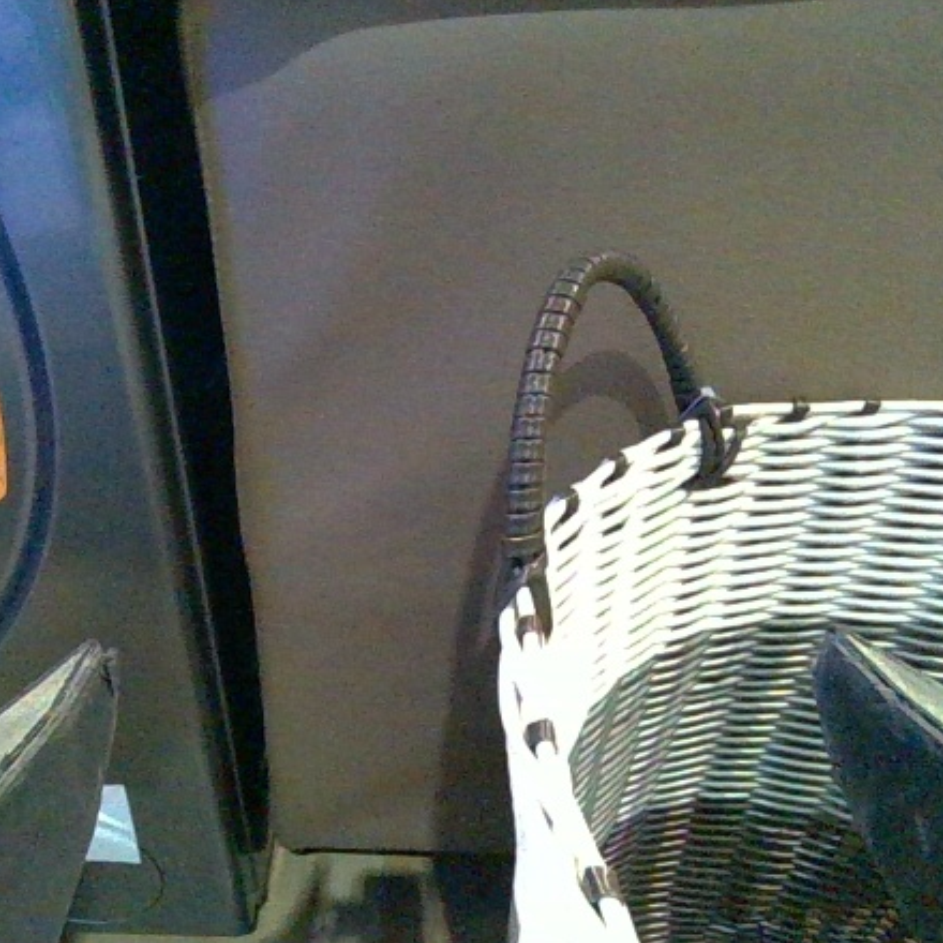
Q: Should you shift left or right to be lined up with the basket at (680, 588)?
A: I'm going with right.
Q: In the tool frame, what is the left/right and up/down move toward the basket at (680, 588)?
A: The gripper should go 0.128 m right and 0.169 m down.
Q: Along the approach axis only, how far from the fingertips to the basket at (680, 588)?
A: Still 0.227 m.
